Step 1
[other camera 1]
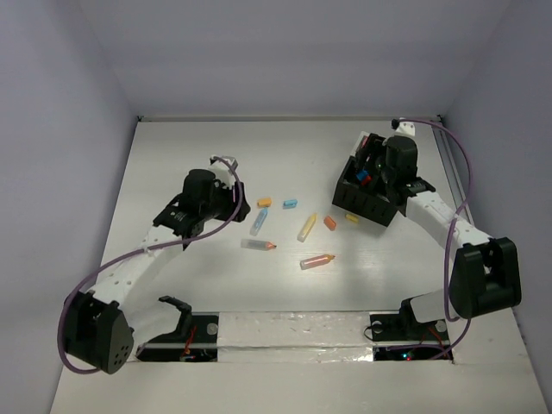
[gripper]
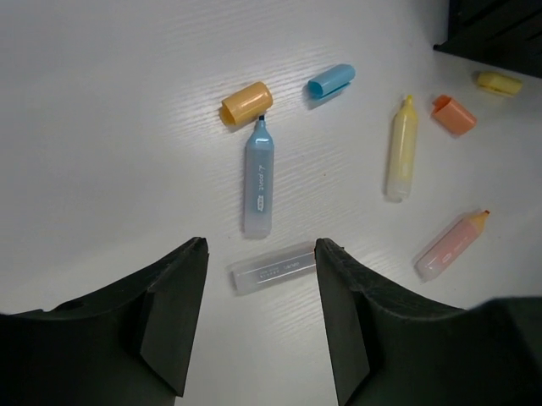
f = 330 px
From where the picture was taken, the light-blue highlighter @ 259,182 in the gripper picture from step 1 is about 282 millimetres away.
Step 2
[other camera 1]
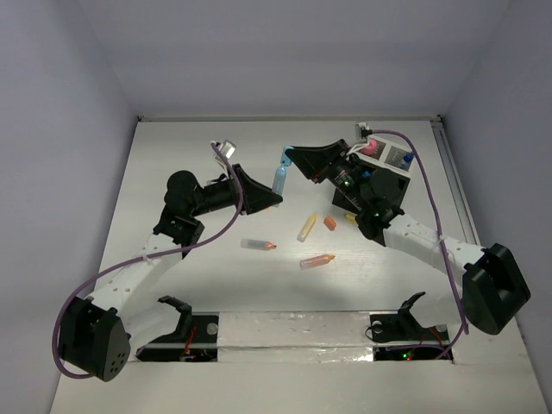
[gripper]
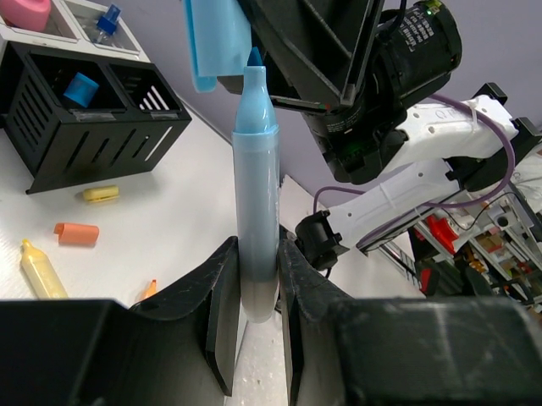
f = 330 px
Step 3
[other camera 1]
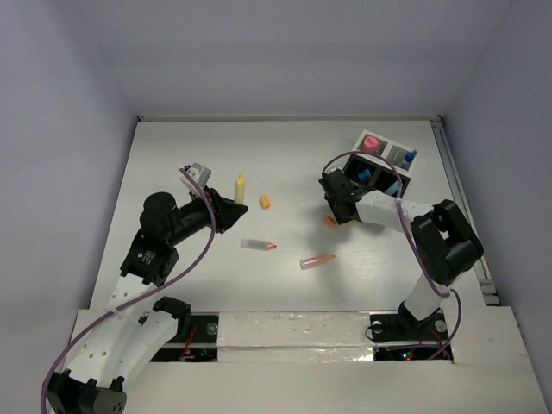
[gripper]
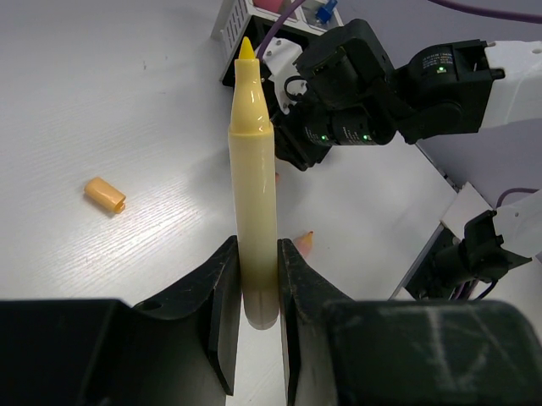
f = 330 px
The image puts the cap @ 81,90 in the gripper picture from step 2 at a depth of 386 millimetres.
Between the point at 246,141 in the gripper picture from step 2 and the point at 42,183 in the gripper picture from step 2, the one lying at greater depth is the point at 42,183 in the gripper picture from step 2.
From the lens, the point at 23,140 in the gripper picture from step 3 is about 362 millimetres away.
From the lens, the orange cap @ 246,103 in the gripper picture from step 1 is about 273 millimetres away.
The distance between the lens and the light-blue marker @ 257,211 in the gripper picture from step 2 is 121 millimetres.
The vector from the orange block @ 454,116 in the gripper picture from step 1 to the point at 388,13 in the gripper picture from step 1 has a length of 123 millimetres.
